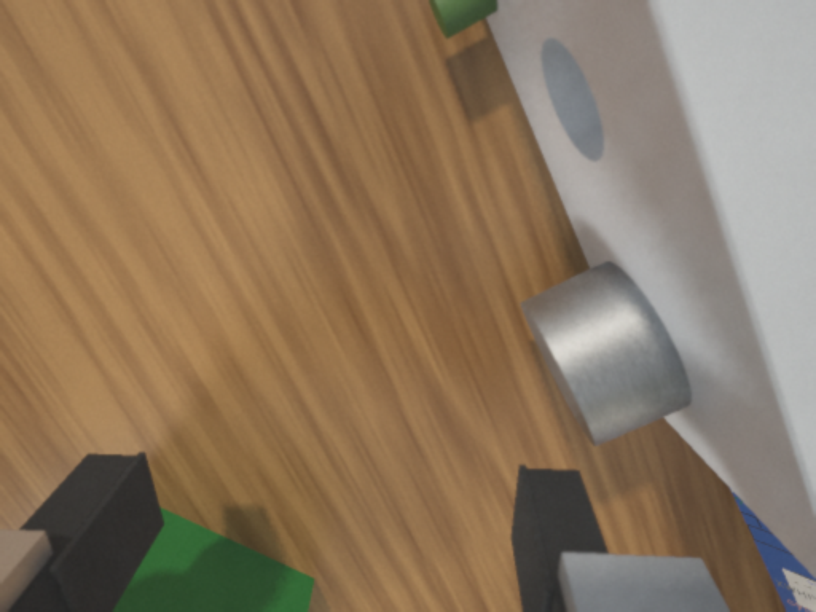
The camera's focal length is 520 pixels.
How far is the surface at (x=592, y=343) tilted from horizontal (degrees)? 37
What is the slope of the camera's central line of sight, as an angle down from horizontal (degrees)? 72
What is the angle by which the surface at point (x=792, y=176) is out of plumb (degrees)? 90
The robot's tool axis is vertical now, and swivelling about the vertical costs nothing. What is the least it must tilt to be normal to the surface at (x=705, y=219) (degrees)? 90
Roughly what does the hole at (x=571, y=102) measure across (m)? 0.020
